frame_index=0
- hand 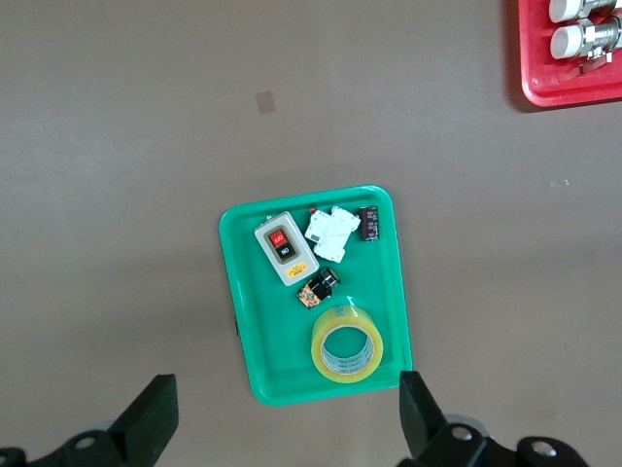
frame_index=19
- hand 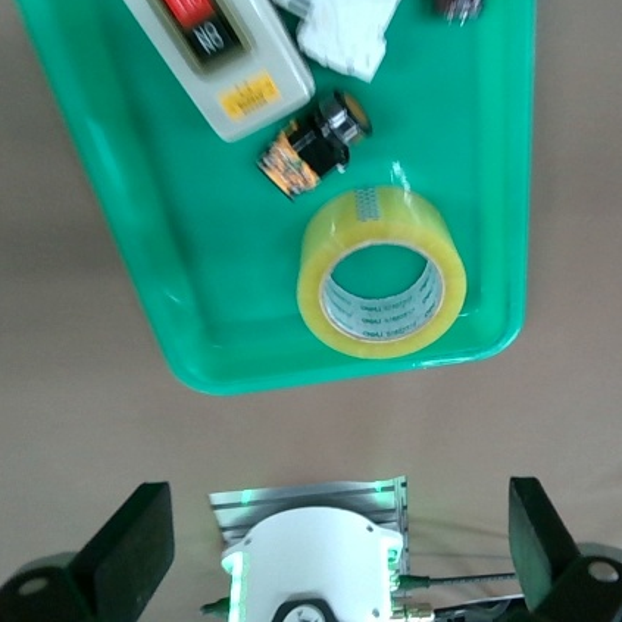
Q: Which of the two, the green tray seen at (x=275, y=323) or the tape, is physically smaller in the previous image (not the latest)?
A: the tape
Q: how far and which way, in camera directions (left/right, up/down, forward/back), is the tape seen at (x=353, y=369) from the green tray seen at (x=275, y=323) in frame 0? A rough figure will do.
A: right: 12 centimeters; down: 7 centimeters; back: 2 centimeters
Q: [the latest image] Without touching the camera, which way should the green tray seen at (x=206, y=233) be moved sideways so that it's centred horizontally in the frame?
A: right
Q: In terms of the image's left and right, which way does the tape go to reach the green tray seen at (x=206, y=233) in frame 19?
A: left
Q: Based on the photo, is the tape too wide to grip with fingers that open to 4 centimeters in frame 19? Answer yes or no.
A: yes
